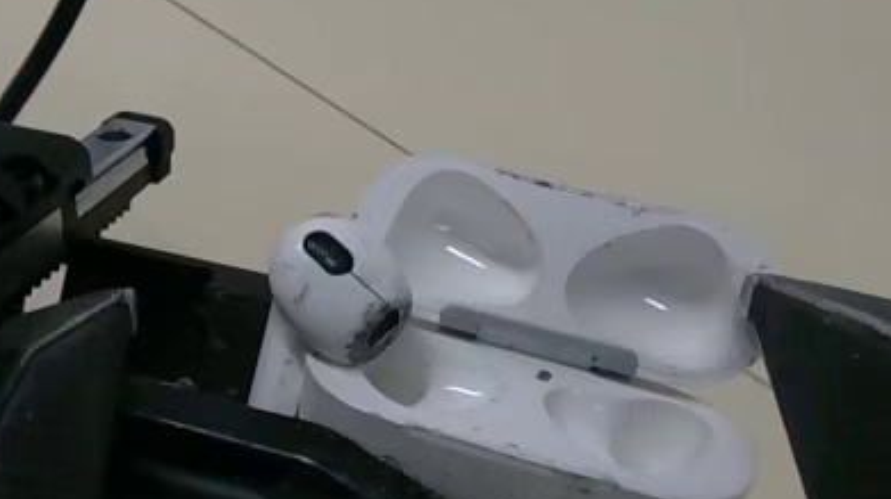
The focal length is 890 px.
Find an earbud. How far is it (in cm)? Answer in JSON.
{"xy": [338, 283], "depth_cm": 10.0}
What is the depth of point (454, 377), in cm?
10.3
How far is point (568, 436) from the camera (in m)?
0.098
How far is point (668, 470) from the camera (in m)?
0.097
